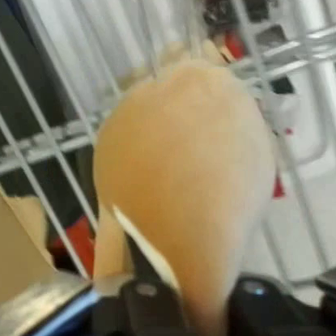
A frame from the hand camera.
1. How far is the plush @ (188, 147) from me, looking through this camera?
The depth is 15.4 cm.
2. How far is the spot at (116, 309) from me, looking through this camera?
The depth is 12.5 cm.
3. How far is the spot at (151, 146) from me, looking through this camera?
The depth is 15.6 cm.
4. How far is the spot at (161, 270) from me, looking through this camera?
The depth is 14.2 cm.
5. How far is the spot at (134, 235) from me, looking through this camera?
The depth is 14.9 cm.
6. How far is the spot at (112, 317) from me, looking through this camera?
The depth is 12.3 cm.
